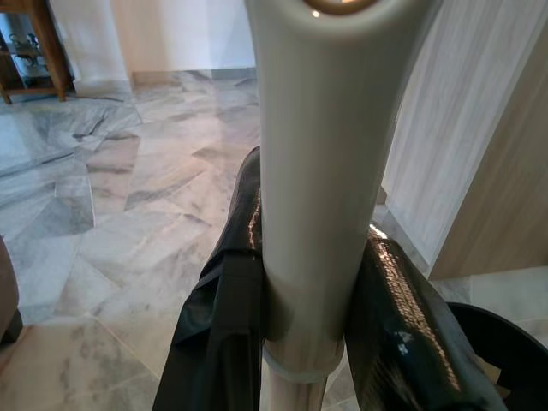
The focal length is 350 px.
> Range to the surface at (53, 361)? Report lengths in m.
0.819 m
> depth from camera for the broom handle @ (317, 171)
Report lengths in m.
0.060 m
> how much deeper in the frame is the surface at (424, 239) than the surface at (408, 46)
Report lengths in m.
0.949 m
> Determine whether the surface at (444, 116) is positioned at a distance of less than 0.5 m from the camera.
no
